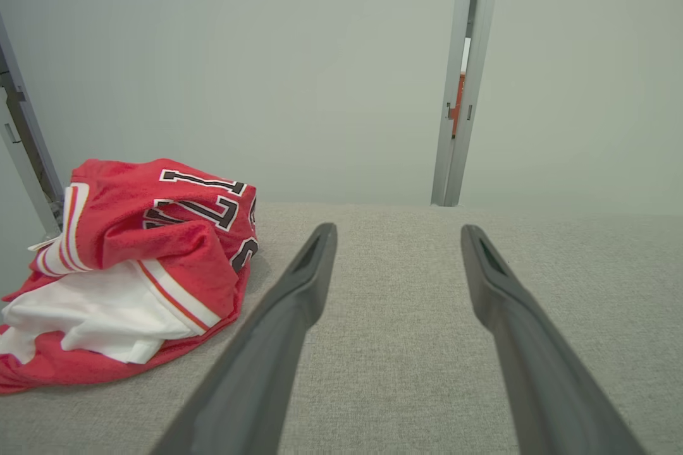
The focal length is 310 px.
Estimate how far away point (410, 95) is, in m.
0.710
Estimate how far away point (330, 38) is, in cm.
65.0
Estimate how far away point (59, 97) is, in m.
0.668
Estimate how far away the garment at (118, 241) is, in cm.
23.4
